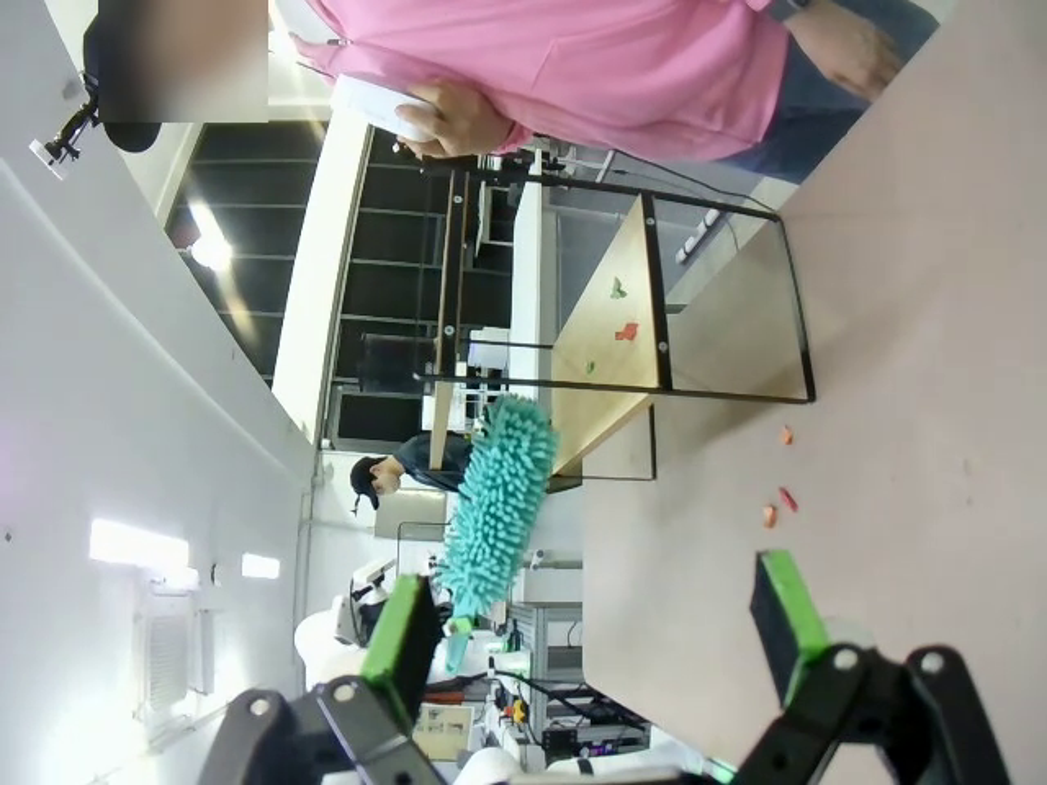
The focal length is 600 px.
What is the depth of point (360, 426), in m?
5.330
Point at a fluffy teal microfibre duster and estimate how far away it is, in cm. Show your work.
Location: (514, 448)
Opposite edges: (466, 615), (529, 400)
Span in pixels = √((529 - 466)² + (615 - 400)²) = 224 px
Real span ≈ 26.6 cm
Depth = focal length × real span / span in pixels = 600 × 26.6 / 224 = 71.2 cm
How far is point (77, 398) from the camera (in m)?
2.106
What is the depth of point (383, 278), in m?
5.299
